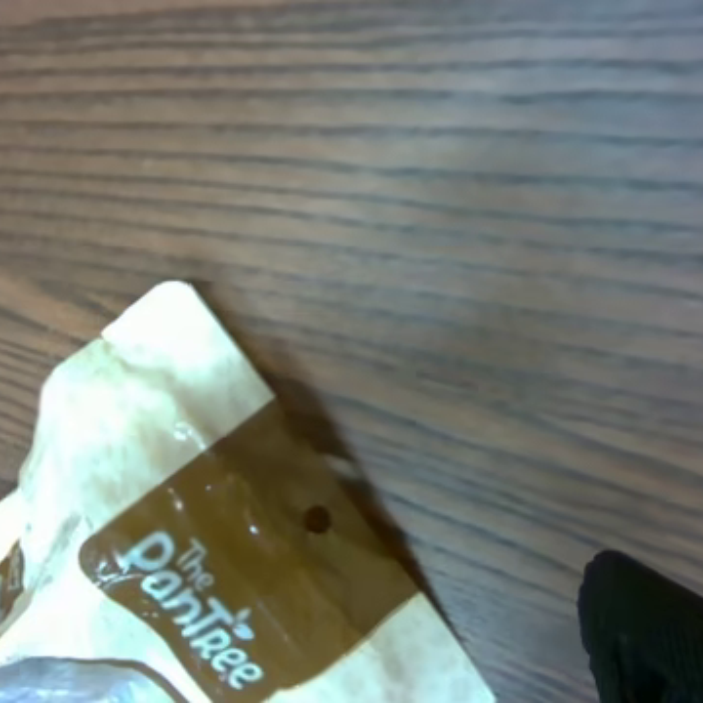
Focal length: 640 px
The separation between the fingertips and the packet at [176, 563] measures 7.8 centimeters.
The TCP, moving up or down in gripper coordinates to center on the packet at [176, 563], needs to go 4.8 centimeters down.
